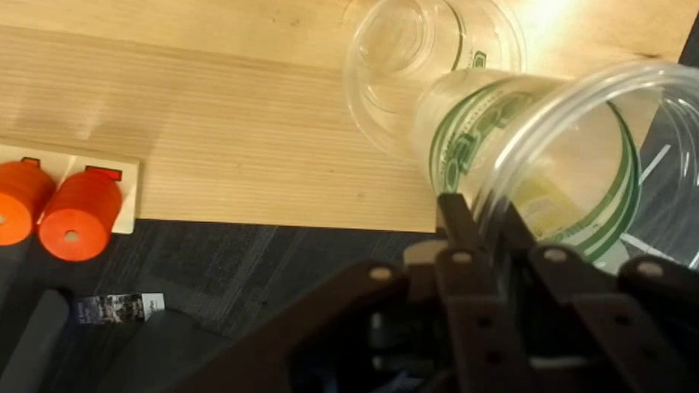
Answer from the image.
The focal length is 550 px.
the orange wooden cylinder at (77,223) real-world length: 6.1 cm
